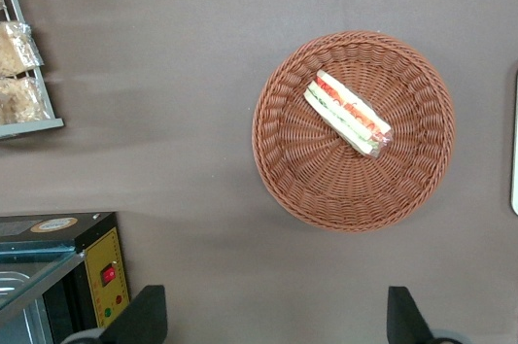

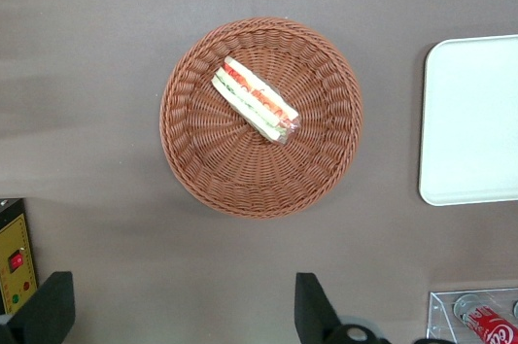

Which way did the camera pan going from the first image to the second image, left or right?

right

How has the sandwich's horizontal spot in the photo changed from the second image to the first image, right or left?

right

